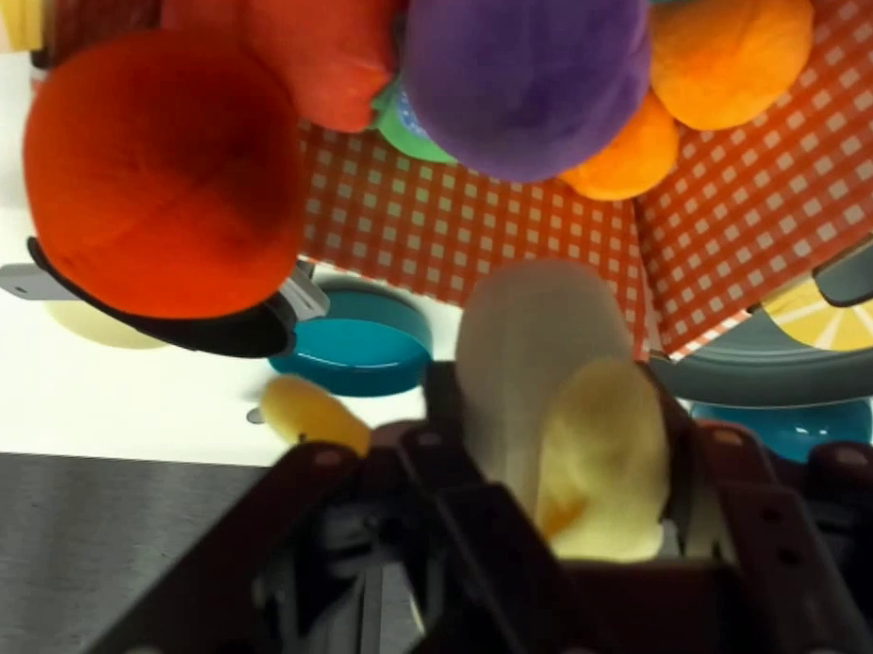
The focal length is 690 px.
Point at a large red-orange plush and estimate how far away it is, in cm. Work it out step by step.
Position in the image: (166, 172)
Edges: (163, 29), (163, 318)
Size in pixels = 318 - 29 = 289 px
Real size ~ 8.0 cm
Depth = focal length * real size / size in pixels = 690 * 8.0 / 289 = 19.1 cm
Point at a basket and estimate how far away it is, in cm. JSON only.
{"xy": [864, 179], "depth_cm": 23.8}
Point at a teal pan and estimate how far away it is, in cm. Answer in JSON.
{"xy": [355, 347], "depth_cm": 51.6}
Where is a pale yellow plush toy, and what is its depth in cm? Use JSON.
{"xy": [609, 465], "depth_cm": 13.0}
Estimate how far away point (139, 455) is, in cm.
75.4
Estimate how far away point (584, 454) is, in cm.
13.1
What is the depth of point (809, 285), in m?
0.259
